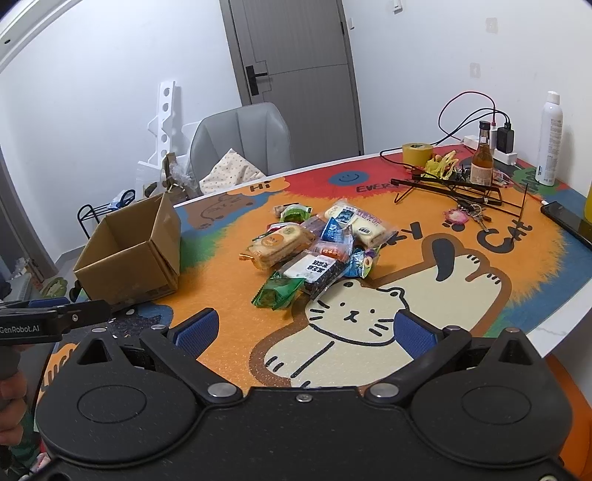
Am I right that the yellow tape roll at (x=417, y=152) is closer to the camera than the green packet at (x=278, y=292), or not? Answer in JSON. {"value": false}
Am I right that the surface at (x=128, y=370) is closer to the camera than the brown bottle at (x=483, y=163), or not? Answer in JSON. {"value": true}
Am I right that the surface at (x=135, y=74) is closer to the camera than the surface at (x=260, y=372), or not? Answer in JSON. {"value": false}
